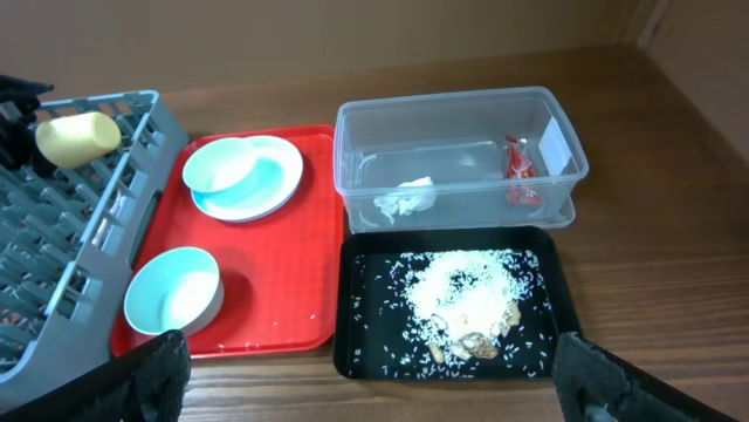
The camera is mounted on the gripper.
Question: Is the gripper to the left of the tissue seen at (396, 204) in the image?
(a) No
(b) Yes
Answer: b

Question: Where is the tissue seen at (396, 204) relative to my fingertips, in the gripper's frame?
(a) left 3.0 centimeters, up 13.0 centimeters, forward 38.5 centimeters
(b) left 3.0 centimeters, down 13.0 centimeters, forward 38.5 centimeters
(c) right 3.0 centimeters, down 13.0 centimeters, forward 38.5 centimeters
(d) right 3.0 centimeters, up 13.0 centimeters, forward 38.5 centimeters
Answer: c

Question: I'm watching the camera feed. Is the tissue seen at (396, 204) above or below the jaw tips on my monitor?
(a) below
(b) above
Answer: b

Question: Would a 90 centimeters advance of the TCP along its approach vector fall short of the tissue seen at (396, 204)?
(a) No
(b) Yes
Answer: a

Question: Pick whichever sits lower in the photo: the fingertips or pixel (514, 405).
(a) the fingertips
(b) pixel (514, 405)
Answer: b

